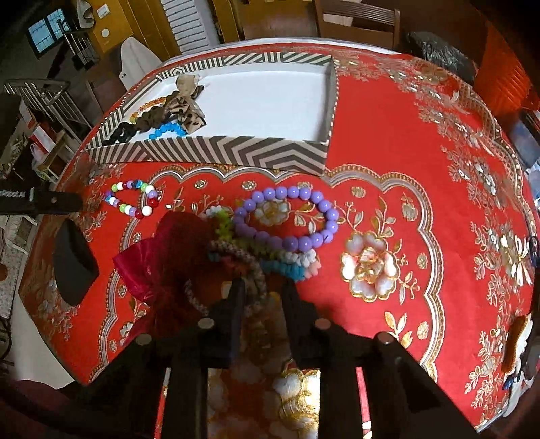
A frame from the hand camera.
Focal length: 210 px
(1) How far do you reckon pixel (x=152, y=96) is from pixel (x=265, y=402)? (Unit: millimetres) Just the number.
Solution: 474
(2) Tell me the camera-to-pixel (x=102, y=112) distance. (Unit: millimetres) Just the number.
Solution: 784
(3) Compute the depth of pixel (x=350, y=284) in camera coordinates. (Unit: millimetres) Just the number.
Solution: 125
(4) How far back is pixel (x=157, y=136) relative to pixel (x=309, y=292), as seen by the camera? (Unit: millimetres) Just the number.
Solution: 97
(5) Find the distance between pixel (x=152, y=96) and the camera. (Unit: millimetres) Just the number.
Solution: 300
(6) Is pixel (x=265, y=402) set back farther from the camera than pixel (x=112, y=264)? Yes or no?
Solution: No.
